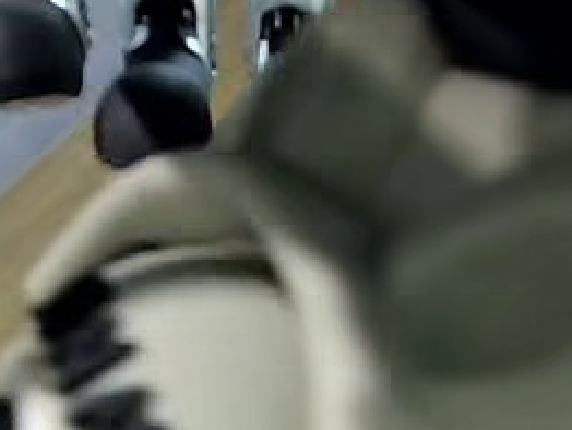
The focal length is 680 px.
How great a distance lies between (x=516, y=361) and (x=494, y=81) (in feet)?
0.120

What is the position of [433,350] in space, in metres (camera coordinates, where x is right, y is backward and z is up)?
(0.017, -0.079, -0.016)

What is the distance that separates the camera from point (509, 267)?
81 mm

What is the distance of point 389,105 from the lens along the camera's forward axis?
93 millimetres

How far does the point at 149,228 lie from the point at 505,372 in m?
0.052

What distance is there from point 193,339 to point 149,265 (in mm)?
15

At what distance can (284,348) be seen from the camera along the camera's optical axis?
8.3 centimetres

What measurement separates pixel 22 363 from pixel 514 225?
6.8 cm

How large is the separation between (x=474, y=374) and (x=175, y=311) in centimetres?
3.9

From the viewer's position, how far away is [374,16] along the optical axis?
9.8cm

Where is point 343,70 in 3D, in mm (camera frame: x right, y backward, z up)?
(8, -96, 19)

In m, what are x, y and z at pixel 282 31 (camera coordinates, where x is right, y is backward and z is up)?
(-0.001, -0.162, 0.042)

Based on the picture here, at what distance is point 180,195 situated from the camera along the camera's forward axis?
0.095m

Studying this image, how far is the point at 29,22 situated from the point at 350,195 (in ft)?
0.267

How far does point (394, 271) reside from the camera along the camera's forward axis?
84 millimetres

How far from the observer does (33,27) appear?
137 mm

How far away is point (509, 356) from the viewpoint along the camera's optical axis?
0.076 m

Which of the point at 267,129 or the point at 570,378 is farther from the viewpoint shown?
the point at 267,129

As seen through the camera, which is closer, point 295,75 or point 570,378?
point 570,378

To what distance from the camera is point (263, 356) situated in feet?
0.270
